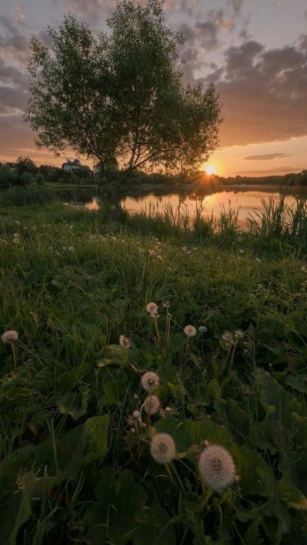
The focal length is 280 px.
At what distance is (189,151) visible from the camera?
54.1ft

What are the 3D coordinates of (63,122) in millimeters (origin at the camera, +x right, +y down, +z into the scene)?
(-4904, -8173, 15008)

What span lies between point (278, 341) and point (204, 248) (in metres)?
3.68

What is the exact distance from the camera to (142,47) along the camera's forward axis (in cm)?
1373

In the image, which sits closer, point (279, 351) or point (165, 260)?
point (279, 351)

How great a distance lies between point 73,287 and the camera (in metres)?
3.07

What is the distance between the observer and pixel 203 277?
134 inches

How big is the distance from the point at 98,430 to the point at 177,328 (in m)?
1.45

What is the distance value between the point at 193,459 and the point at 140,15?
18921 mm

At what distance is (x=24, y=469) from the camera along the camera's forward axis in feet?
3.59

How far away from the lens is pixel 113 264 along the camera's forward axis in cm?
366

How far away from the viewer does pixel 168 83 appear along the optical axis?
1425 centimetres

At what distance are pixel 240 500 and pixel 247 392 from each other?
576 mm

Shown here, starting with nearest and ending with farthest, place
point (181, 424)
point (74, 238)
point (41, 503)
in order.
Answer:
1. point (41, 503)
2. point (181, 424)
3. point (74, 238)

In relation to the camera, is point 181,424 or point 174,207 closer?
point 181,424

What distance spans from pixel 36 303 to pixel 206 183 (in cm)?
4294

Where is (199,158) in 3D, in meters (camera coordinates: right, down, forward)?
(2.81, -7.03, 17.02)

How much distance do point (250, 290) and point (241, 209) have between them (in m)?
21.8

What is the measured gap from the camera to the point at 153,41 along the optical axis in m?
14.0

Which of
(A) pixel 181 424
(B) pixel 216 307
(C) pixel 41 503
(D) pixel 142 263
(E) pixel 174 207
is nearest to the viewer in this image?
(C) pixel 41 503

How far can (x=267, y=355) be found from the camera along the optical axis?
2186mm

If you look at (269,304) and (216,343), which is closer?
(216,343)

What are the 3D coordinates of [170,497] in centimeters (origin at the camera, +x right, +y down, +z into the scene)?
(7, 91, 112)
